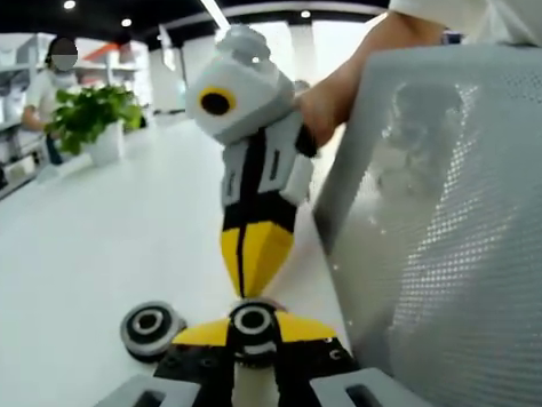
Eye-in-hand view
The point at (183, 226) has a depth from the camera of 10in.
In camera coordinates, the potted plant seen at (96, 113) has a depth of 23in.
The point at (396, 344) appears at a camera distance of 5in.
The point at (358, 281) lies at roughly 7in from the camera.
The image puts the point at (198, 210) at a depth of 12in.
